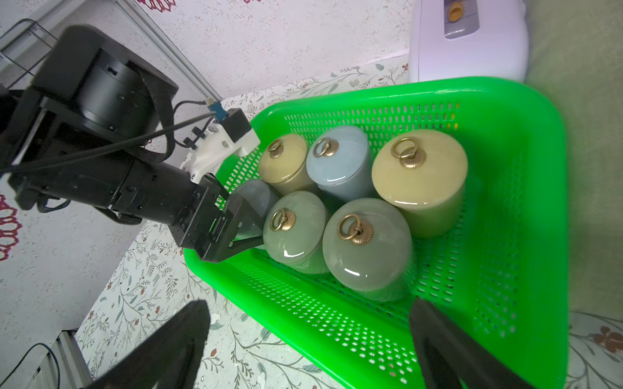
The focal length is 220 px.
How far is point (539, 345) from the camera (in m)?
0.116
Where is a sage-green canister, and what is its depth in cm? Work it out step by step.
Location: (293, 228)
Opposite edges: (294, 191), (295, 269)
Size in pixels = √((295 - 294)² + (269 - 191)²) = 78 px
Real size ≈ 8.2 cm
Depth = focal length · real size / size in pixels = 220 · 8.2 / 78 = 23.1 cm
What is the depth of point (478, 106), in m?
0.213
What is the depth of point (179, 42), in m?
0.653
